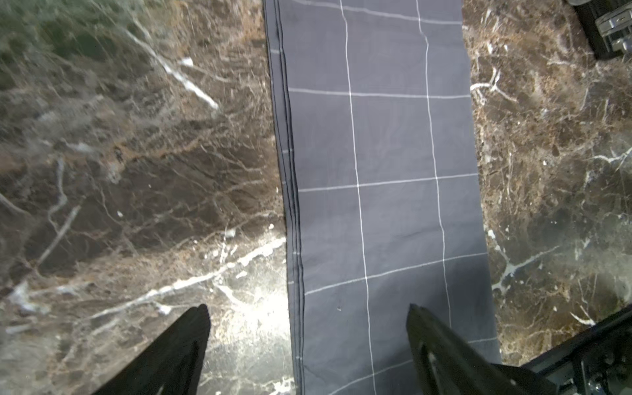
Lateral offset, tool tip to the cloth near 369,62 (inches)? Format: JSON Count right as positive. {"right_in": 2.4}
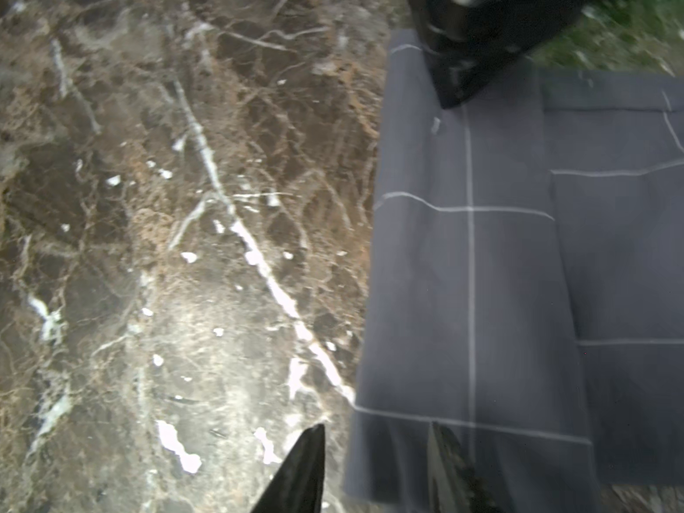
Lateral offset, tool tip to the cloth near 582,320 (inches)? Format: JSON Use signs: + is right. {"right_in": 4.4}
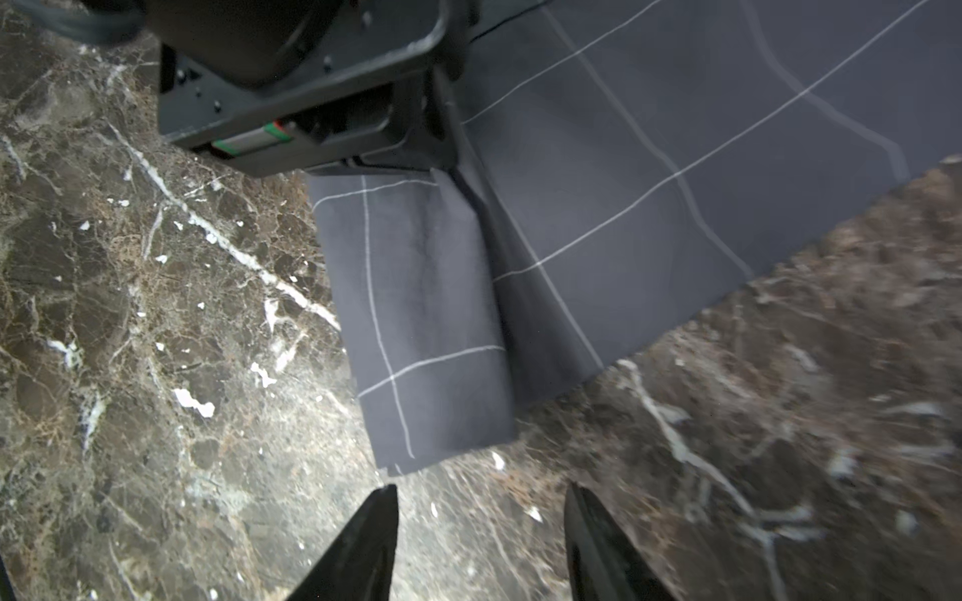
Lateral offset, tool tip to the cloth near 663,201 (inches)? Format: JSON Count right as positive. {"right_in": 3.9}
